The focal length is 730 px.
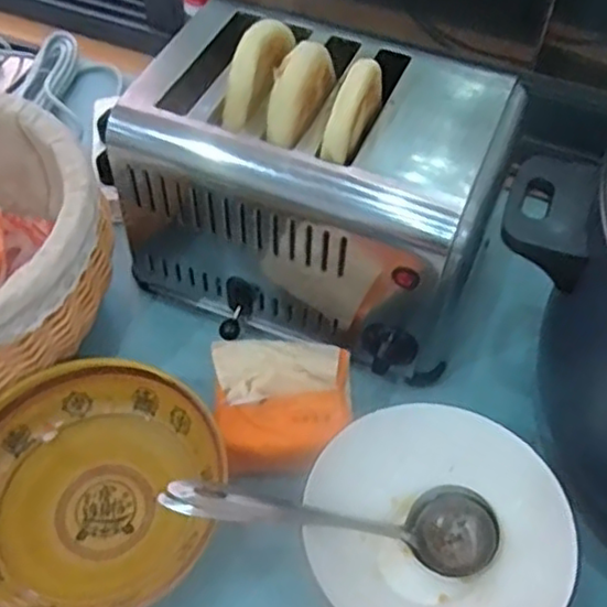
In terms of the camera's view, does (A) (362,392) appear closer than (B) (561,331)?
No

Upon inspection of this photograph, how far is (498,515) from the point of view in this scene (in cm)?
57.4

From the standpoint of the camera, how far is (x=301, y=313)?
66.7 centimetres

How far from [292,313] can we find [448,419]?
0.561ft

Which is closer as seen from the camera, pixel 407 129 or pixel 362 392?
pixel 407 129

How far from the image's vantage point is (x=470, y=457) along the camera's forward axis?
23.38 inches

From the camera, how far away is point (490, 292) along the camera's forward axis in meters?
0.761

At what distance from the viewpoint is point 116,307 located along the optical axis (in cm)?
74.6

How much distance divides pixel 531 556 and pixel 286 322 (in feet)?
0.960

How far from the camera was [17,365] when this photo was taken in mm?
589

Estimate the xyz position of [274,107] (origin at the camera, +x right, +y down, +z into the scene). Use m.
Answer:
(-0.022, -0.151, 0.567)

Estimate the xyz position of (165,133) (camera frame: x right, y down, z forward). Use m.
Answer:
(-0.111, -0.137, 0.592)

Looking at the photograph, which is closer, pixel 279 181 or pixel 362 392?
pixel 279 181

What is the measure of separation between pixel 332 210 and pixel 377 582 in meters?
0.290

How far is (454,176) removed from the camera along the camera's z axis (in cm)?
55.7

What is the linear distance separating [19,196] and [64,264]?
228 millimetres

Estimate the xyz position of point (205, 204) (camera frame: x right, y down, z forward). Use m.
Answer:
(-0.082, -0.083, 0.609)

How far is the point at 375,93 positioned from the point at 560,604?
400 millimetres

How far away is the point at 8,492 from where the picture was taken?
0.579 meters

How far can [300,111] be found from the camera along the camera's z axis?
22.33 inches

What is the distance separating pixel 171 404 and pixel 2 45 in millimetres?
652
